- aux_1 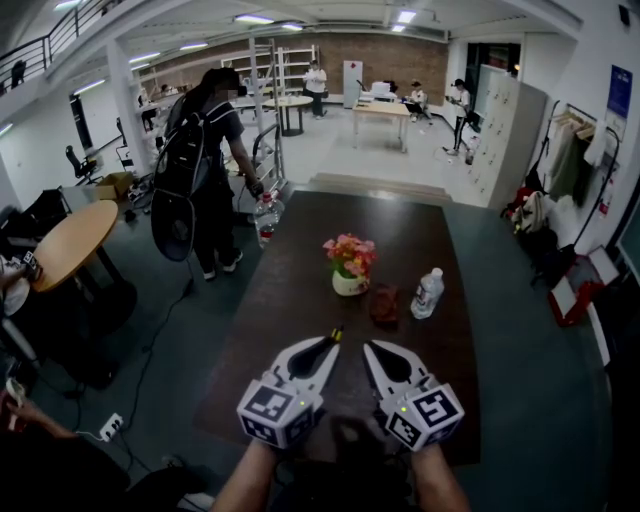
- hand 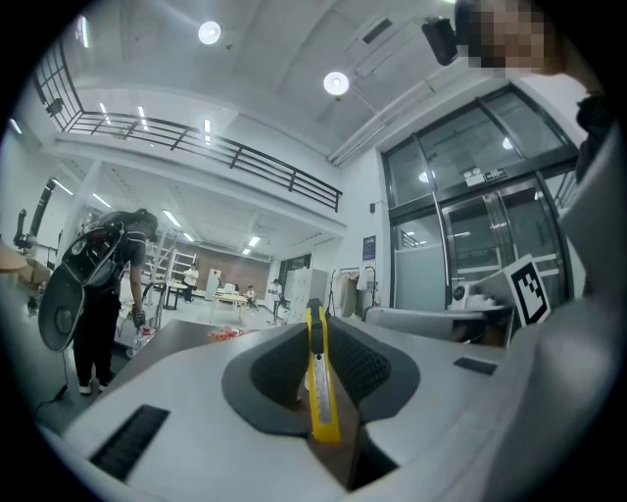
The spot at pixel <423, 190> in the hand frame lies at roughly 2.26 meters from the camera.
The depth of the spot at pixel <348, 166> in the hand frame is 3.78 meters.
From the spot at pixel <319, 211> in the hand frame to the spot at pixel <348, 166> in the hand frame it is 1.94 meters.
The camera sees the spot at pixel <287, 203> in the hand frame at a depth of 2.67 meters.
